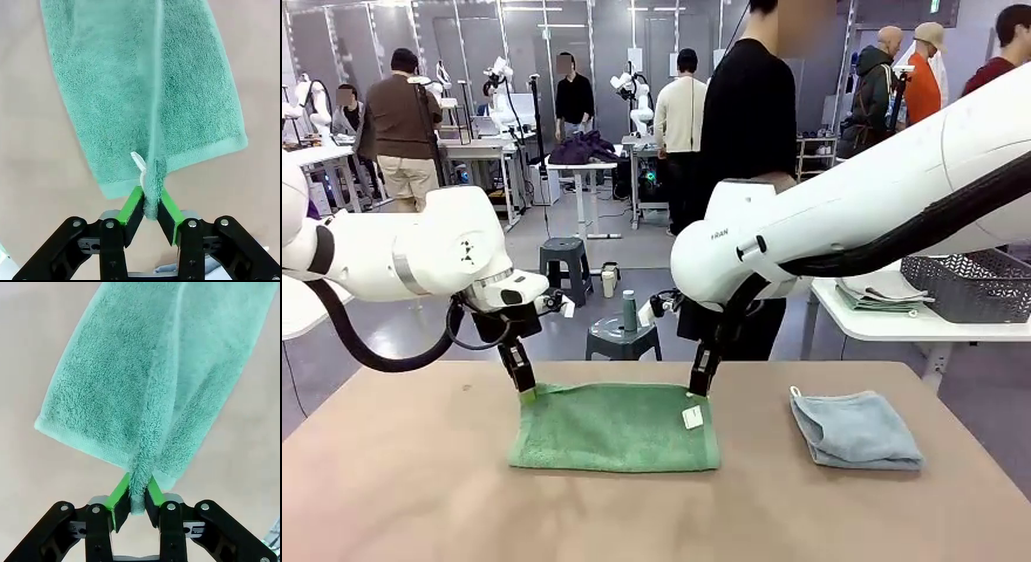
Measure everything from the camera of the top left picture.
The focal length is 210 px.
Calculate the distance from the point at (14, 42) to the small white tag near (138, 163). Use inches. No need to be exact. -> 9 inches.
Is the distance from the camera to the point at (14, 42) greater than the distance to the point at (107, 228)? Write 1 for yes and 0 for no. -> 1
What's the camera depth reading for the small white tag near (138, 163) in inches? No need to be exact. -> 9 inches.
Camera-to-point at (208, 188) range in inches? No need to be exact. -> 10 inches.
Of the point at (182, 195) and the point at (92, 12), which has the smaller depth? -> The point at (92, 12).
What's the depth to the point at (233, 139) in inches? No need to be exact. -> 9 inches.
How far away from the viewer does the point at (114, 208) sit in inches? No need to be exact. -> 11 inches.
